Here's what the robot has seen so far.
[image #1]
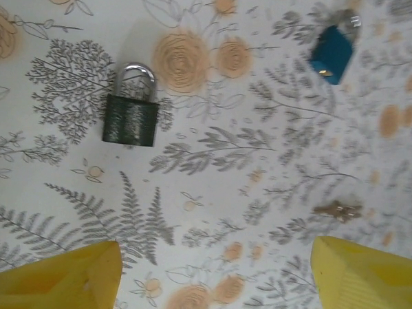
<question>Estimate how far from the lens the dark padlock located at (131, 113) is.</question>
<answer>~163mm</answer>
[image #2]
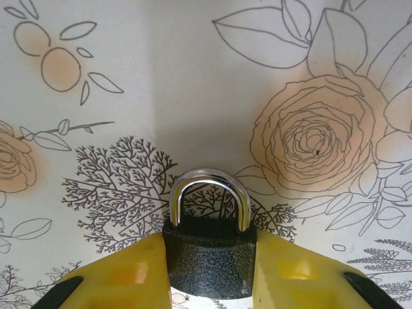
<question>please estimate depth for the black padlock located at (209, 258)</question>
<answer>~82mm</answer>
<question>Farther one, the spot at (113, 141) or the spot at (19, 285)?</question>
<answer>The spot at (19, 285)</answer>
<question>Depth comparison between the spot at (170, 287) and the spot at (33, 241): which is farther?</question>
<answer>The spot at (33, 241)</answer>
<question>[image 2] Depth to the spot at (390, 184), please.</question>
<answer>~82mm</answer>
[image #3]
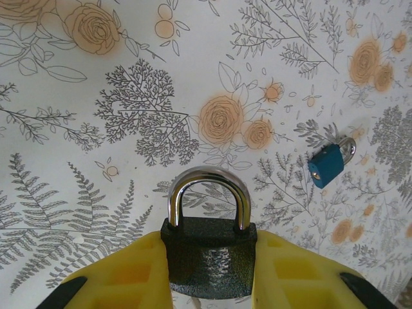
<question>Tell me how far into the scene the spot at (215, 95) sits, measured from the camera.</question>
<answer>~194mm</answer>
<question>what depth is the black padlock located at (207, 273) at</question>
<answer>~84mm</answer>
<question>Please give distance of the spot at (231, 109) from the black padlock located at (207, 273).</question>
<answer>~144mm</answer>
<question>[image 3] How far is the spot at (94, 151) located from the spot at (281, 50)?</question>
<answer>~166mm</answer>
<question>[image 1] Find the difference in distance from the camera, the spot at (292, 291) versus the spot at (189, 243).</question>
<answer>~70mm</answer>
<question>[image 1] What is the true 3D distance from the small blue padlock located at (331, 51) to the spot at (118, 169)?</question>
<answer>~198mm</answer>
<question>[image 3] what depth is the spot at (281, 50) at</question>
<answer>~207mm</answer>
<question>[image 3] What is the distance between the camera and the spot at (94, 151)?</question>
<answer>~167mm</answer>
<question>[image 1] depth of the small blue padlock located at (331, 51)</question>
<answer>~225mm</answer>
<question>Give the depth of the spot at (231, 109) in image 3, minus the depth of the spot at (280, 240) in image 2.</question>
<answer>122mm</answer>
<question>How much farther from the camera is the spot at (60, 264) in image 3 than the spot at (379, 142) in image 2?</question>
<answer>107mm</answer>
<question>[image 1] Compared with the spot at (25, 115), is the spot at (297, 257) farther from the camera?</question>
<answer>Yes</answer>
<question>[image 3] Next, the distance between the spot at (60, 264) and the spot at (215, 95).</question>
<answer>~171mm</answer>
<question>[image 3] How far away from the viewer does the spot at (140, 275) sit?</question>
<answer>~72mm</answer>
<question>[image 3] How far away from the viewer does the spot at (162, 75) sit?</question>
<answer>~171mm</answer>
